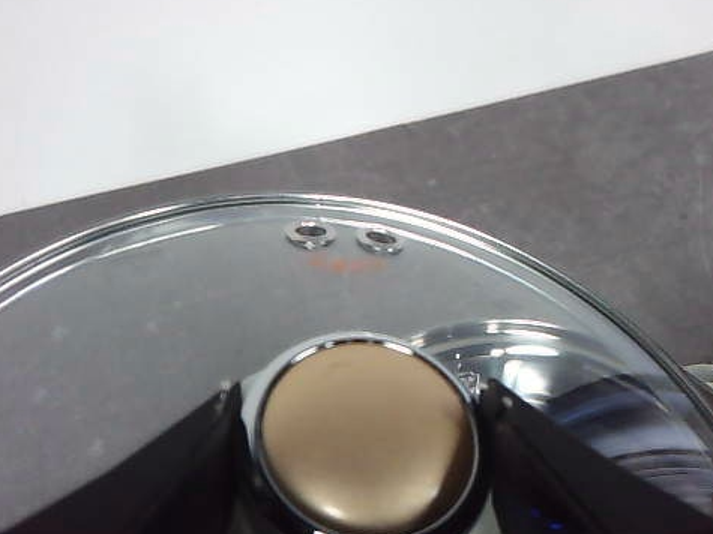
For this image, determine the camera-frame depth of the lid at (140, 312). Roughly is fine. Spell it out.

One hundred eighty-six millimetres

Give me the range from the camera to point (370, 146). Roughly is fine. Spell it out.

Eight hundred thirteen millimetres

